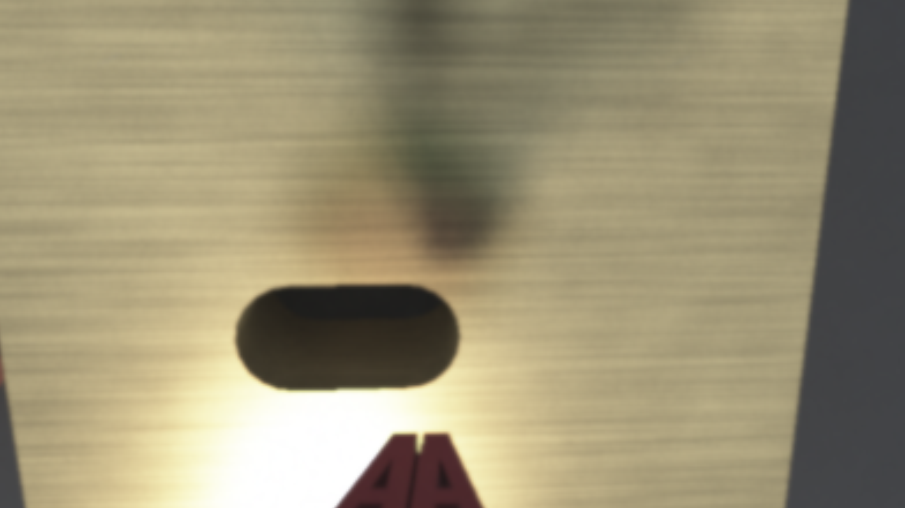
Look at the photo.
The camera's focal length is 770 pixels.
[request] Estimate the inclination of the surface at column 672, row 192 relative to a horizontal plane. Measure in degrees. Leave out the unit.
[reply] 0
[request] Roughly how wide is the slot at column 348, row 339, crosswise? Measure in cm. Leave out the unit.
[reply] 2.4
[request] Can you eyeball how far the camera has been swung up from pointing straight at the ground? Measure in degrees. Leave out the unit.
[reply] 18
